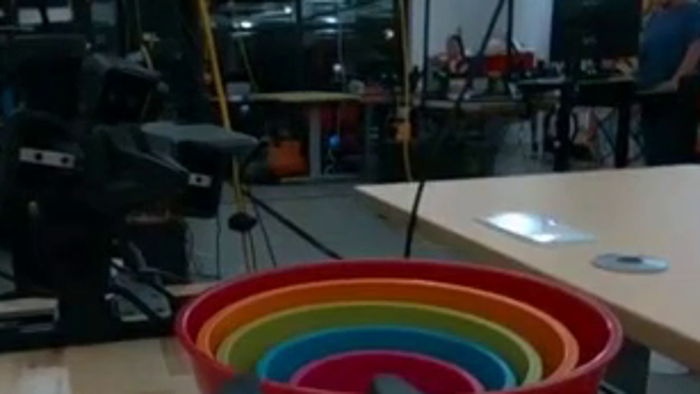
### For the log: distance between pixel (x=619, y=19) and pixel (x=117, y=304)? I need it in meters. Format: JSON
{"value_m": 3.646}

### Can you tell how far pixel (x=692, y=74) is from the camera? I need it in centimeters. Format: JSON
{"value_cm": 370.0}

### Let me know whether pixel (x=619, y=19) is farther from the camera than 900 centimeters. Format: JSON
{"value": false}

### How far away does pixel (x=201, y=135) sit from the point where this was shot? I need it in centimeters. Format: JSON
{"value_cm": 120.5}

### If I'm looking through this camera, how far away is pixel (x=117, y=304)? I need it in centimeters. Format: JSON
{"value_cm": 71.7}

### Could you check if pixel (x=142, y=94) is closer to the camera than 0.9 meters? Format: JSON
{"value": true}

